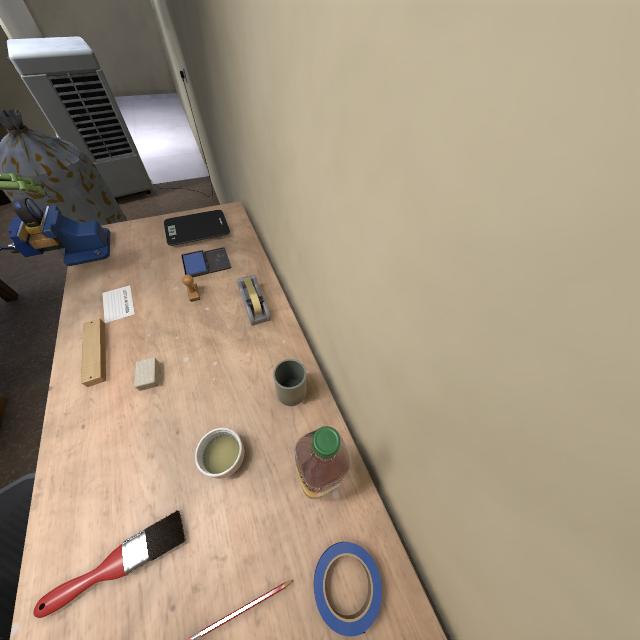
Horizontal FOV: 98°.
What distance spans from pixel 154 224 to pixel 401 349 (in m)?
1.105

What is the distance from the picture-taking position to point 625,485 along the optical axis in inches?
5.99

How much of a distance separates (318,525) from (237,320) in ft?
1.745

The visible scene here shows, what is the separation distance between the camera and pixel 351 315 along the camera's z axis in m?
0.444

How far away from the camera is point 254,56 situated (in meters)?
0.512

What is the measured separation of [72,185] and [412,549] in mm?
2302

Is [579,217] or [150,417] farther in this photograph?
[150,417]

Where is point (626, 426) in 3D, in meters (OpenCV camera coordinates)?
(0.159, 0.055, 0.144)

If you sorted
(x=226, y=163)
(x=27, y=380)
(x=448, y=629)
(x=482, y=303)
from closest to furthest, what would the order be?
1. (x=482, y=303)
2. (x=448, y=629)
3. (x=226, y=163)
4. (x=27, y=380)

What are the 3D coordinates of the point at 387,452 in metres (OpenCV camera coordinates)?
(0.116, 0.227, 0.474)

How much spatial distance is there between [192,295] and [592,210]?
0.865m

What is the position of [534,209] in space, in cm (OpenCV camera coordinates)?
(11.9, -6.2, 15.4)

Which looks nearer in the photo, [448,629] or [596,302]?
[596,302]

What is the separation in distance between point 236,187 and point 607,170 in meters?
1.364

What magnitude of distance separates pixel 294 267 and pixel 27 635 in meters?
0.775

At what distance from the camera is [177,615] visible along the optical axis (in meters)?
0.443

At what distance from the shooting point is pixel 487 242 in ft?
0.611

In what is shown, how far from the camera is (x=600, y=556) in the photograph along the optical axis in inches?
6.98

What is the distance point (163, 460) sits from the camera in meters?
0.575

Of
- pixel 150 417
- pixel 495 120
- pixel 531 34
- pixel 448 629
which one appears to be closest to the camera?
pixel 531 34

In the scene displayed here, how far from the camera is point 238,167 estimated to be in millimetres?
1049

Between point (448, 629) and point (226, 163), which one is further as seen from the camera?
point (226, 163)

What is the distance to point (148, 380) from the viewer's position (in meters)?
0.649
